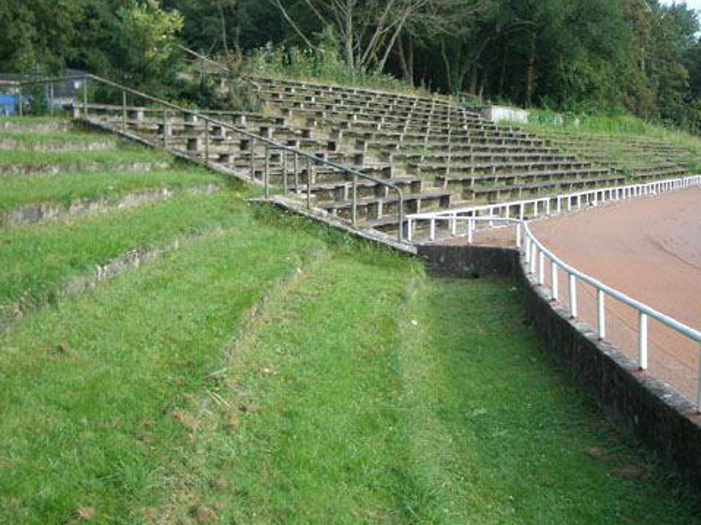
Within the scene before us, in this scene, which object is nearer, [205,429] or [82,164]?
[205,429]

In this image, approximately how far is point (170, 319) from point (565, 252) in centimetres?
976

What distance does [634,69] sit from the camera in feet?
219

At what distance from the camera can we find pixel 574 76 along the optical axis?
4869cm

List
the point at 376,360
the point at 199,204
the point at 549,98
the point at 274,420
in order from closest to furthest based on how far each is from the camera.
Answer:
the point at 274,420
the point at 376,360
the point at 199,204
the point at 549,98

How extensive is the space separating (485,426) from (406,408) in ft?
2.07

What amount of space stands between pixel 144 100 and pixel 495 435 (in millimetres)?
15790

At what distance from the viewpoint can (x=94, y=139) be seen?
46.1 feet

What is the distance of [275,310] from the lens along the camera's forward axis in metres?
7.54

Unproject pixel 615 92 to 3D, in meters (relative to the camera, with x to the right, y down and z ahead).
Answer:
(20.90, -13.41, 57.68)

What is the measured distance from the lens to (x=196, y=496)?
3973 millimetres

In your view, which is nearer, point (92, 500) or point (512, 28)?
point (92, 500)

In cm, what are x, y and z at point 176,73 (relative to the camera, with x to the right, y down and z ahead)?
(-475, -515, 1944)

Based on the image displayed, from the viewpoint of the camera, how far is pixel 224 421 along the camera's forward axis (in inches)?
193

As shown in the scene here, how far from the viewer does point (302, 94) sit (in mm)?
24129

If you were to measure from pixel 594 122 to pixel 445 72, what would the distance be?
10.6 metres

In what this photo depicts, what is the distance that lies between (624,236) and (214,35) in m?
40.1

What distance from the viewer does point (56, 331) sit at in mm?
5534

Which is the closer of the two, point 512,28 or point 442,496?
point 442,496

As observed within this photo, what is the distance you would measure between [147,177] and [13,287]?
19.9 feet

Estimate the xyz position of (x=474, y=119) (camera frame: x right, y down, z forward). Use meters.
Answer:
(5.56, -6.42, 32.45)

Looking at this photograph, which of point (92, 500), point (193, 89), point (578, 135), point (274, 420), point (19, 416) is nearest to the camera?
point (92, 500)

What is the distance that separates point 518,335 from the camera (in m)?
8.20
